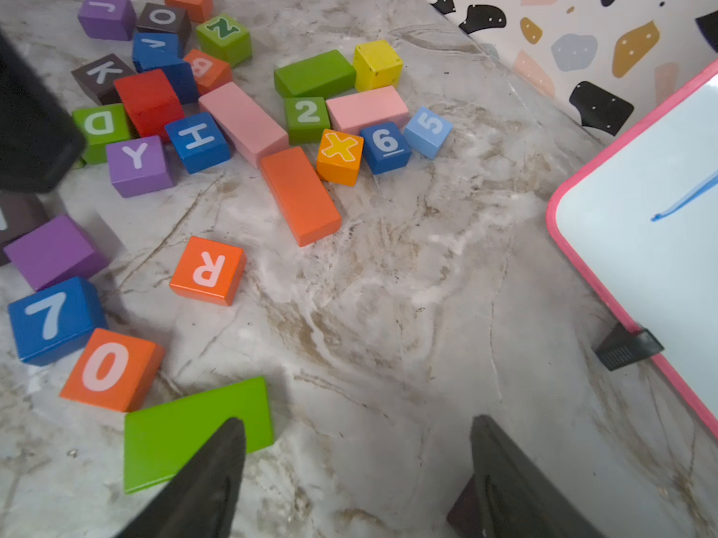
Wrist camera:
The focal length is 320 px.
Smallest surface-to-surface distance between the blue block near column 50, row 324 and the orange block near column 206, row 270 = 0.032m
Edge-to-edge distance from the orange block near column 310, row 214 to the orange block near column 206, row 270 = 0.031m
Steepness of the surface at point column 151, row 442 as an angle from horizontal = 3 degrees
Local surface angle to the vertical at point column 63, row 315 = 89 degrees
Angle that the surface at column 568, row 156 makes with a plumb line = 90 degrees
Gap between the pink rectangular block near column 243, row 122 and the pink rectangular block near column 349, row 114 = 0.035m
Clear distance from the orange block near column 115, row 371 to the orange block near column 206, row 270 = 0.025m
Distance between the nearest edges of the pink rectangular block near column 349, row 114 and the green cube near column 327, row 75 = 0.014m
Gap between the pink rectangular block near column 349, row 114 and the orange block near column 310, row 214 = 0.035m
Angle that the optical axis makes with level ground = 65 degrees
